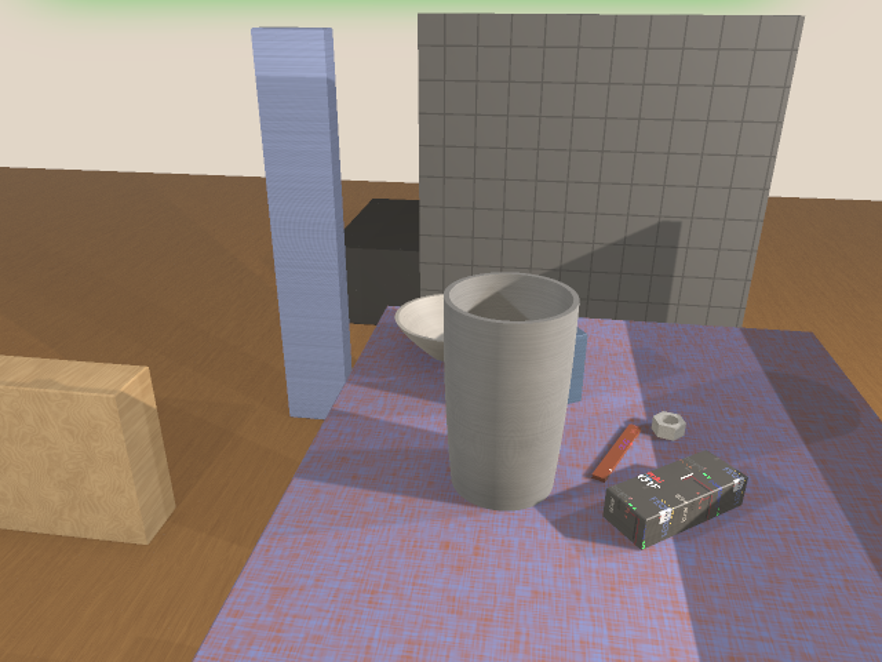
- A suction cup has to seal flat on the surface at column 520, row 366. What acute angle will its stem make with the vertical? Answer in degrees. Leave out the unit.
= 89
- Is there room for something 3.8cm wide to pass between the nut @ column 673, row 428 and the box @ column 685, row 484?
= yes
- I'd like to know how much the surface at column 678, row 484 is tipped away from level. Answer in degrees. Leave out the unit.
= 0
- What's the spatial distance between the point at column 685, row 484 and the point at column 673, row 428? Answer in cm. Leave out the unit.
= 10.6
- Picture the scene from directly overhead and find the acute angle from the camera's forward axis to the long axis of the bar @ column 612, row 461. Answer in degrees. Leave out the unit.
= 33
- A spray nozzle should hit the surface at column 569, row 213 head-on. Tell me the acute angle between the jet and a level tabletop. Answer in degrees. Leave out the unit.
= 0
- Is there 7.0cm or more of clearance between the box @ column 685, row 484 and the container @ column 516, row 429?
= no
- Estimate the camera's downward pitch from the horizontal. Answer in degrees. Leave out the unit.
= 25
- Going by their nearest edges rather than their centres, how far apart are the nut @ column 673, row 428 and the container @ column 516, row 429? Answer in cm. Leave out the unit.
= 11.6
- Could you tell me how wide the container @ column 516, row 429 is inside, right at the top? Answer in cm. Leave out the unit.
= 9.2
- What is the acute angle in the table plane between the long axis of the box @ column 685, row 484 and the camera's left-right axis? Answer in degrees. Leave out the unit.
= 29
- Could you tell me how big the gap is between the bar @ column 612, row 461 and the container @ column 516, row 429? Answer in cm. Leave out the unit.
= 3.2
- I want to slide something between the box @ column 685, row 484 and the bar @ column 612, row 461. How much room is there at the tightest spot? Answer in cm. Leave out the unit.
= 3.3
